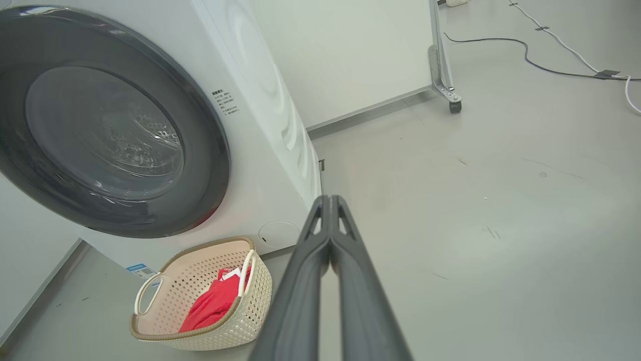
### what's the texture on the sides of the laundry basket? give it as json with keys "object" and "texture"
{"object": "laundry basket", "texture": "perforated with small holes"}

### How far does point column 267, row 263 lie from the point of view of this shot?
That's 27.8 in.

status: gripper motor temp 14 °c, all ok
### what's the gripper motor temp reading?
14 °c

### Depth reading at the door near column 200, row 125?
The camera is 17.1 in from the door near column 200, row 125.

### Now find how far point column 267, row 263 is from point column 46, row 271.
~40.9 in

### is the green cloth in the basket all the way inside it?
the cloth in the basket is red, not green.

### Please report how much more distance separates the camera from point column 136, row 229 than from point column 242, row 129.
4.5 in behind.

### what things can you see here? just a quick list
washing machine, basket, red cloth, cables, wheeled stand, gripper

